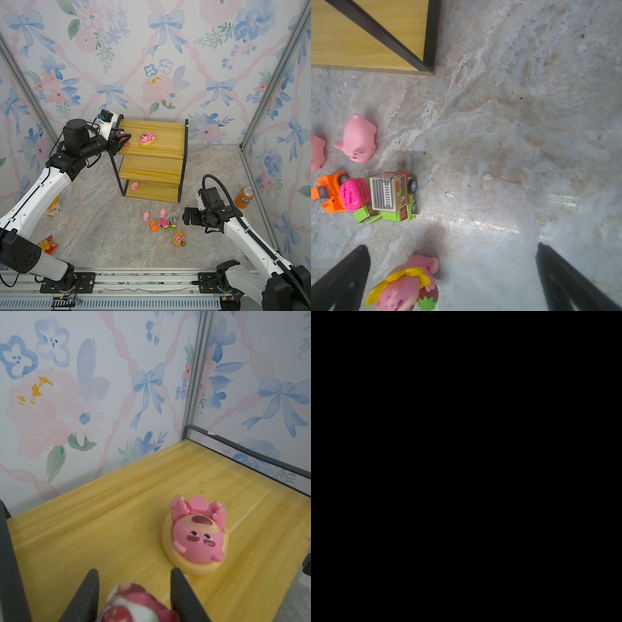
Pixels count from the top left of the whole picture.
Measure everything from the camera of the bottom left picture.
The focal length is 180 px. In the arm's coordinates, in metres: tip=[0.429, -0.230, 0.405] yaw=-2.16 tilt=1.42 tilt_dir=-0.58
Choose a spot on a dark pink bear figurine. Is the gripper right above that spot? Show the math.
Dark pink bear figurine: at (135, 611)
Spot straight below the gripper: (132, 617)
Offset right in the picture: about 0.002 m
Offset up in the picture: about -0.019 m (measured parallel to the ground, though from here the point appears above the landing spot)
Picture right, in the arm's axes = (cos(yaw), sin(yaw)) = (cos(-2.16), sin(-2.16)) = (-0.556, -0.831)
Picture up, in the arm's axes = (-sin(yaw), cos(yaw)) = (0.831, -0.556)
Move = offset right * picture right + offset up * picture up = 0.002 * (-0.556, -0.831) + (-0.019) * (0.831, -0.556) = (-0.017, 0.009) m
Goal = tip + move = (0.429, -0.230) + (-0.017, 0.009) = (0.412, -0.221) m
Distance to move = sqrt((-0.017)^2 + 0.009^2) = 0.019 m
Lined up (within 0.02 m)? 0.019 < 0.02, so yes
